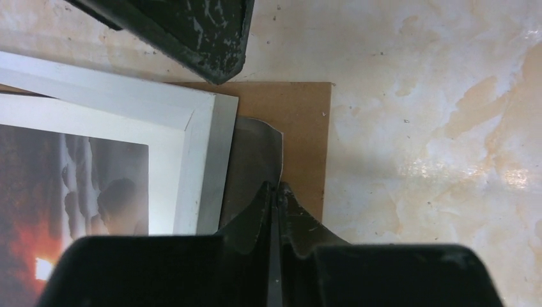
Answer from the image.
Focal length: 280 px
### Can you tell me the distance from the gripper's fingers to the brown backing board at <288, 105>?
1.8 inches.

